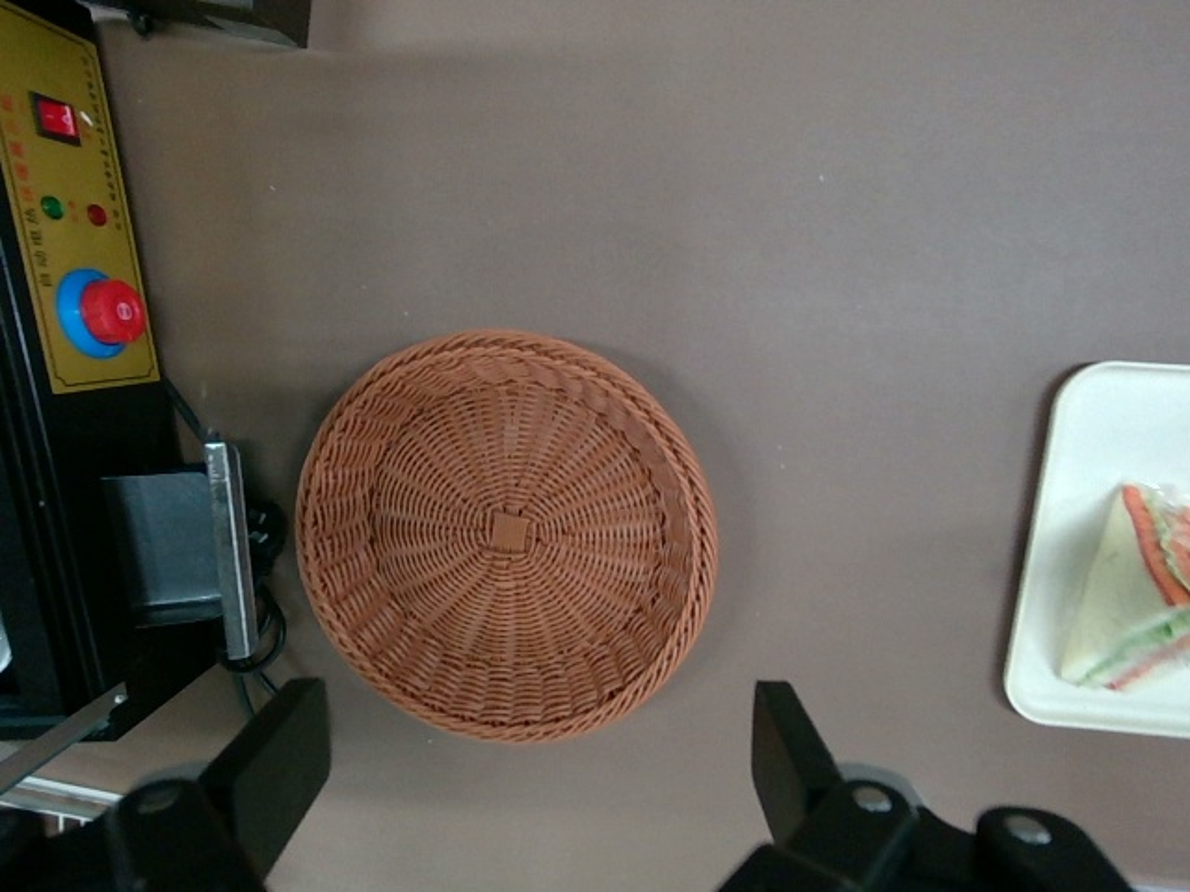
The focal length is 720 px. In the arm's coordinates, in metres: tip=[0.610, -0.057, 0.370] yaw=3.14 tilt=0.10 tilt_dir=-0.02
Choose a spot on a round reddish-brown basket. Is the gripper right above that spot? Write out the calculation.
Round reddish-brown basket: at (510, 543)
Spot straight below the gripper: (631, 449)
Gap right in the image ≈ -0.089 m
Gap up in the image ≈ -0.070 m
Image right, in the arm's axes = (cos(yaw), sin(yaw)) = (cos(3.14), sin(3.14)) = (-1.000, 0.002)
Image up, in the arm's axes = (-sin(yaw), cos(yaw)) = (-0.002, -1.000)
Move = gap right × image right + gap up × image up = -0.089 × (-1.000, 0.002) + (-0.070) × (-0.002, -1.000) = (0.089, 0.070) m
Target = tip + move = (0.610, -0.057) + (0.089, 0.070) = (0.699, 0.013) m
Length of the move = √(0.089² + 0.070²) = 0.113 m
Lined up (within 0.02 m)? 0.113 ≥ 0.02, so no
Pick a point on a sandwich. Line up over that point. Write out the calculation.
Sandwich: at (1129, 632)
Spot straight below the gripper: (631, 449)
Gap right in the image ≈ 0.313 m
Gap up in the image ≈ -0.109 m
Image right, in the arm's axes = (cos(yaw), sin(yaw)) = (cos(3.14), sin(3.14)) = (-1.000, 0.002)
Image up, in the arm's axes = (-sin(yaw), cos(yaw)) = (-0.002, -1.000)
Move = gap right × image right + gap up × image up = 0.313 × (-1.000, 0.002) + (-0.109) × (-0.002, -1.000) = (-0.313, 0.110) m
Target = tip + move = (0.610, -0.057) + (-0.313, 0.110) = (0.297, 0.053) m
Length of the move = √((-0.313)² + 0.110²) = 0.332 m
Lined up before the move (within 0.02 m)? 0.332 ≥ 0.02, so no
